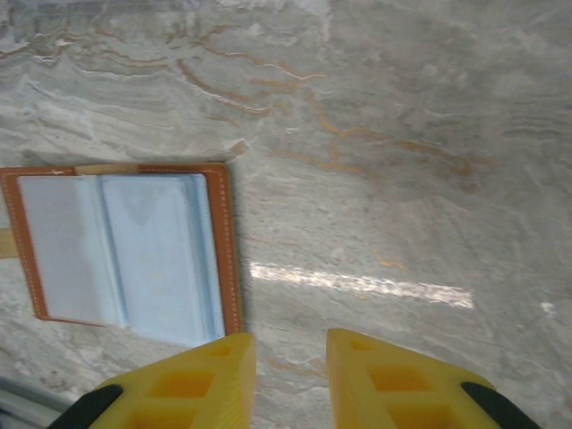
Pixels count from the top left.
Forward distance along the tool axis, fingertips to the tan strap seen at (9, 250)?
about 13.1 centimetres
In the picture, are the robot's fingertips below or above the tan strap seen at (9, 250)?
below
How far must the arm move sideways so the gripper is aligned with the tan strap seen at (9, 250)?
left 18.8 centimetres
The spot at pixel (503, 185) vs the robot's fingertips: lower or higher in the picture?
higher
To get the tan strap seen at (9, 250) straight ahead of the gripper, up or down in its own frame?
down
